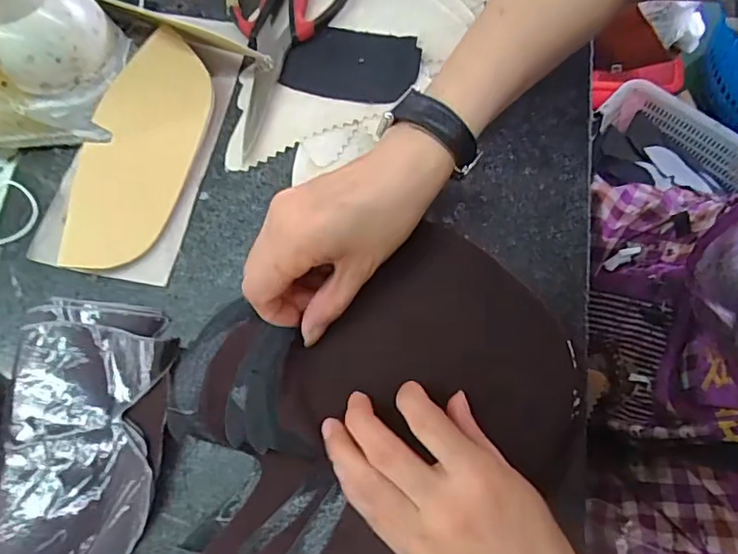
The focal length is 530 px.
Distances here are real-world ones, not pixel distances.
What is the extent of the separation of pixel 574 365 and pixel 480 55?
0.183m

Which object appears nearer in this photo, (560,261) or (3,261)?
(560,261)

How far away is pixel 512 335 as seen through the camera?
0.294 metres

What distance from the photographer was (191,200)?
0.376 m

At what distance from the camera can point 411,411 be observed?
0.884 ft

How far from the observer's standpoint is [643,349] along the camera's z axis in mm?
451

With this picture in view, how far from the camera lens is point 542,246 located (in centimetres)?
34.0

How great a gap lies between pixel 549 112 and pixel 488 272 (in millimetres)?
143

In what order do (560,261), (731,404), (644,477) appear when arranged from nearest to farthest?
1. (560,261)
2. (731,404)
3. (644,477)

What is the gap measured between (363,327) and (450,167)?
10.1 cm

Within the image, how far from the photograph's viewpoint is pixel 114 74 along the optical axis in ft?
1.204

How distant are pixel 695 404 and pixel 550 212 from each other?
0.647 feet

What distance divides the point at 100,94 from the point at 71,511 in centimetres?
25.4

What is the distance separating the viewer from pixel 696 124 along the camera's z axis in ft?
3.385

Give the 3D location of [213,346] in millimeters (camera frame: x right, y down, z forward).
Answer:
(-91, 41, 323)

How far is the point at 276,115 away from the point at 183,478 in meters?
0.243

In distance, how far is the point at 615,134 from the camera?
1110 millimetres

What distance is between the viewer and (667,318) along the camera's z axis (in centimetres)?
44.5

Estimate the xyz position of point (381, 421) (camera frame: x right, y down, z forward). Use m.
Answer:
(0.007, 0.075, 0.273)

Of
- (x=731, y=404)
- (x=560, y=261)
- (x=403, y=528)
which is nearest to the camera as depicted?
(x=403, y=528)

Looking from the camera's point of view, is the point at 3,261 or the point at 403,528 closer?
the point at 403,528

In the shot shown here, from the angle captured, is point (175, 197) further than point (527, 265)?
Yes

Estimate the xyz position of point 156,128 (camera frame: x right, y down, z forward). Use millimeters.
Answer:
(-140, -98, 374)
